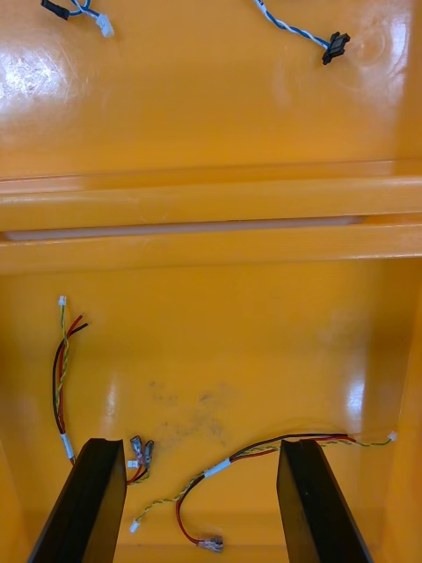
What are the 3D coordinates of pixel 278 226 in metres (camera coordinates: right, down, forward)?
(0.030, -0.022, 0.139)

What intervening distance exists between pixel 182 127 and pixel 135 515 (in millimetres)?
297

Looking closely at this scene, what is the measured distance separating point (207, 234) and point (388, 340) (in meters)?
0.16

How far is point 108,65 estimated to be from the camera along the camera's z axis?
17.7 centimetres

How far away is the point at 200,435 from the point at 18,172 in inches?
8.33

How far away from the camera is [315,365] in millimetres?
232

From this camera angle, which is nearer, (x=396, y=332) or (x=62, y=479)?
(x=396, y=332)

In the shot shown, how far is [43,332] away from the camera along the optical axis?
230mm

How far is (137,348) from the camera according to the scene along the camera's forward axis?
23.1 cm

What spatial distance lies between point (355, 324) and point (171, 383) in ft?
0.42

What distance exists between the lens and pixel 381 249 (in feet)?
0.46

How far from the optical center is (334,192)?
133 mm

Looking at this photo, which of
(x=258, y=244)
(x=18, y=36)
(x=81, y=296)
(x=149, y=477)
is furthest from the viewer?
(x=149, y=477)

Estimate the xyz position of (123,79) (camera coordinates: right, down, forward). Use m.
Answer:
(-0.042, -0.105, 0.179)

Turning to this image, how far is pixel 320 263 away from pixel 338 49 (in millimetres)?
111

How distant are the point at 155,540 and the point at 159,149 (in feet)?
1.02

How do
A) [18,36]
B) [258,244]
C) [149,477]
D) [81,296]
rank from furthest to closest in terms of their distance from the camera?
[149,477] > [81,296] > [18,36] > [258,244]

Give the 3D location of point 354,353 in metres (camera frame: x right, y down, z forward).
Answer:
(0.100, 0.048, 0.228)

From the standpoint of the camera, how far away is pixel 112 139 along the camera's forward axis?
0.620 ft

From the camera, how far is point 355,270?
210 mm

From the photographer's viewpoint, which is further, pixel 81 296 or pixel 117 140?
pixel 81 296

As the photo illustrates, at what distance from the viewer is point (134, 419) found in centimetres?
25.1

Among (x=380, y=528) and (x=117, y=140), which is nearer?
(x=117, y=140)
